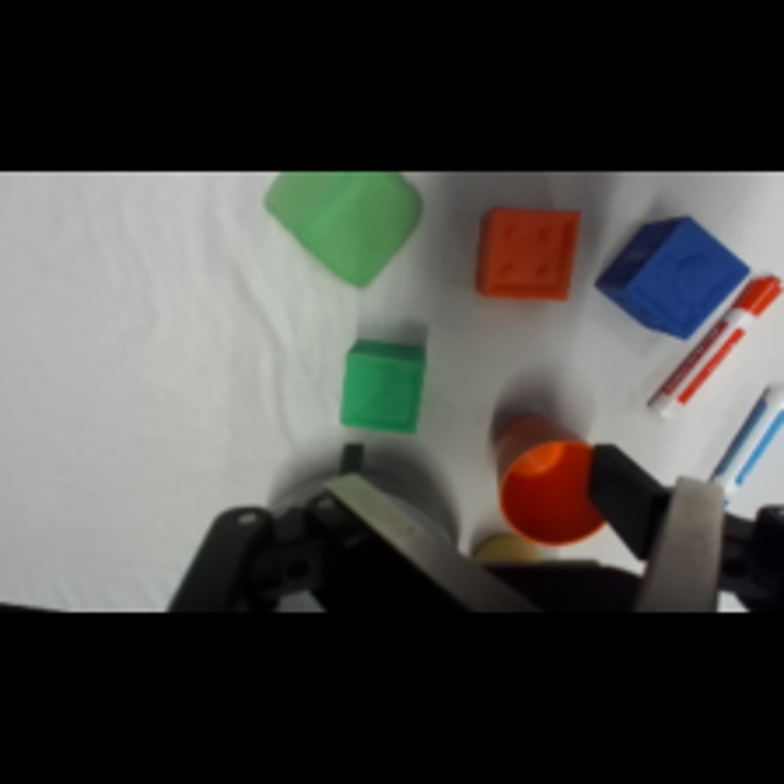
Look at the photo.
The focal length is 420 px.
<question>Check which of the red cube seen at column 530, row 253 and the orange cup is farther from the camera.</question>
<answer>The orange cup.</answer>
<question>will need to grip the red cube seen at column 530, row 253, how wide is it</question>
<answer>0.058 m.</answer>
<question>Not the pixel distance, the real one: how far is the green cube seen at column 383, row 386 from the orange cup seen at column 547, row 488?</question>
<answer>0.172 m.</answer>
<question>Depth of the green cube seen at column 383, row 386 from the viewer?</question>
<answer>0.303 m.</answer>
